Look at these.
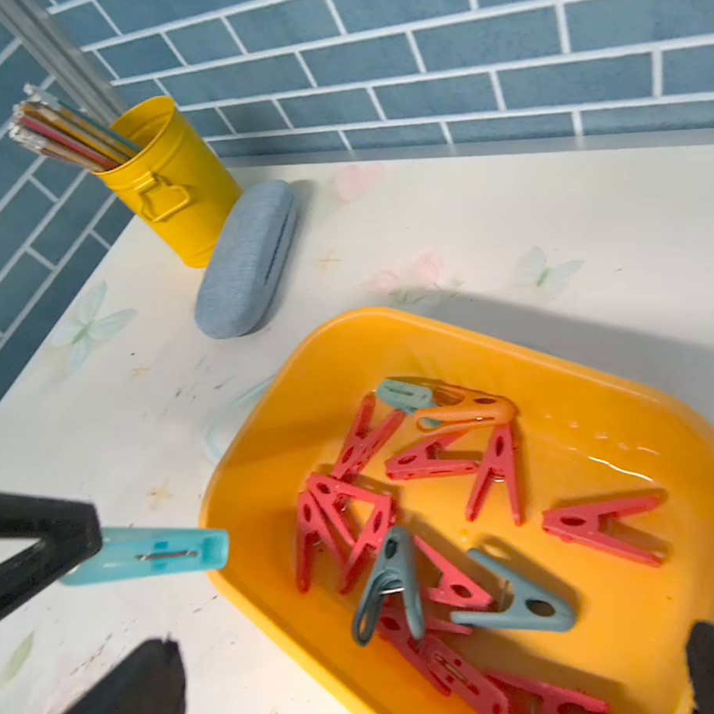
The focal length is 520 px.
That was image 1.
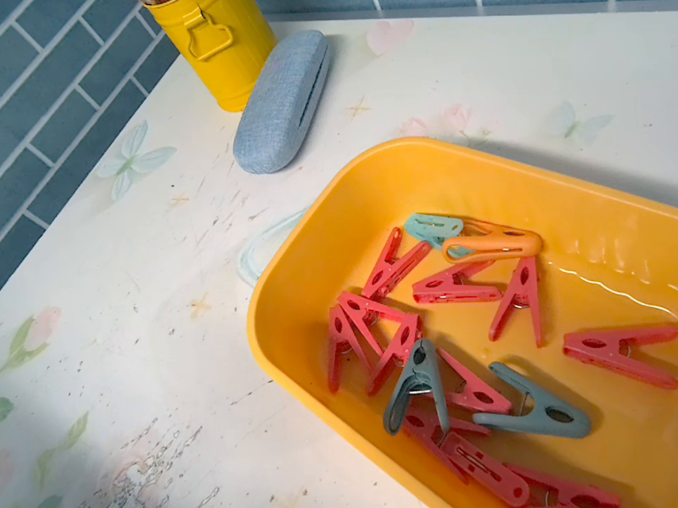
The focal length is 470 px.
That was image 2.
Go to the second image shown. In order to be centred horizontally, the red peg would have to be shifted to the left.
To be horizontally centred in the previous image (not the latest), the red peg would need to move left.
